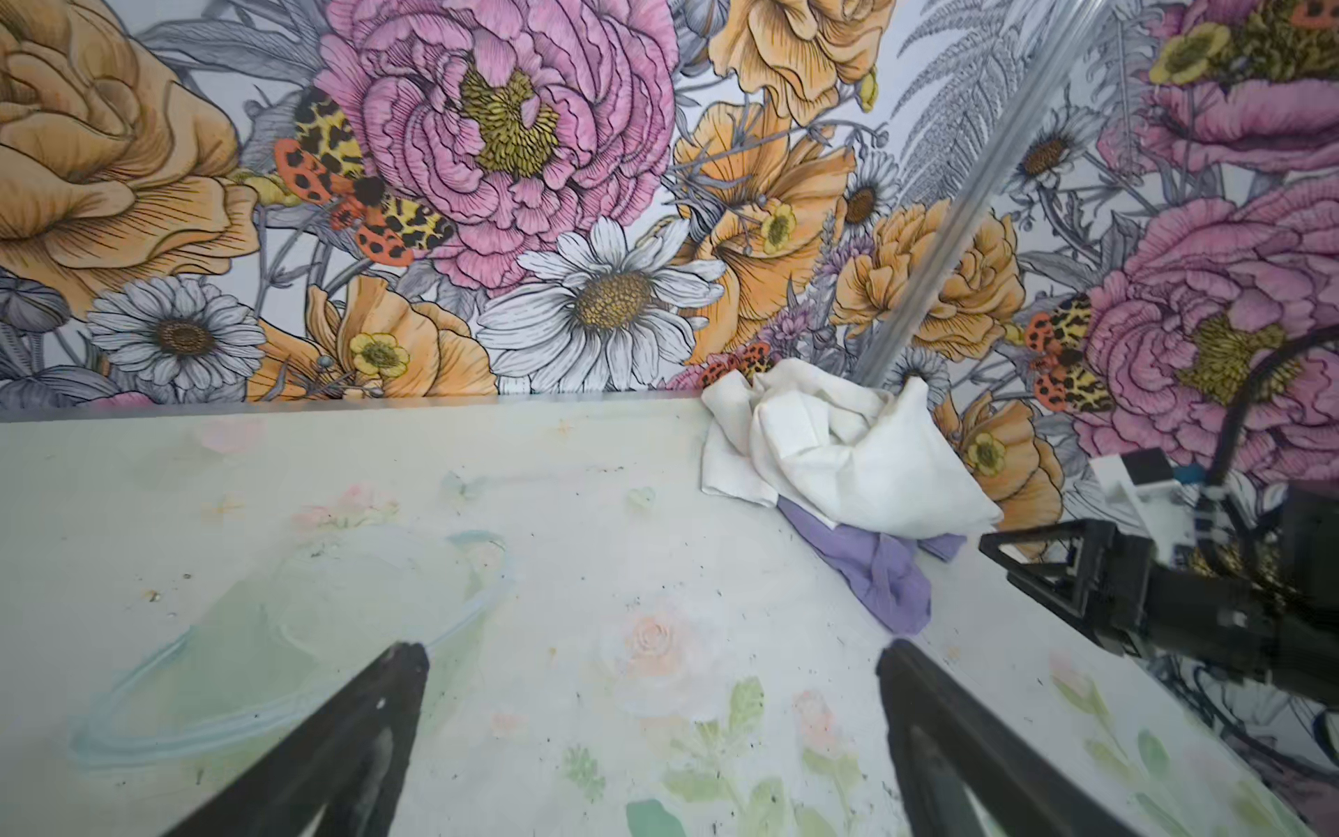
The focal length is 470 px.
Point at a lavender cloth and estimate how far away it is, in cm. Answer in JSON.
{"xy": [876, 559], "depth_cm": 50.8}
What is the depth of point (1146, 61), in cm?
58.5
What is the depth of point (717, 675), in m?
0.409
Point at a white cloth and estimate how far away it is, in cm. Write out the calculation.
Position in the image: (834, 446)
Endpoints: (841, 522), (862, 387)
Size in the image = sqrt((862 - 841)^2 + (522 - 387)^2) = 137 px
Real size: about 16.5 cm
Distance = focal length * real size / size in the image = 470 * 16.5 / 137 = 56.6 cm
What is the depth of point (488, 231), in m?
0.520
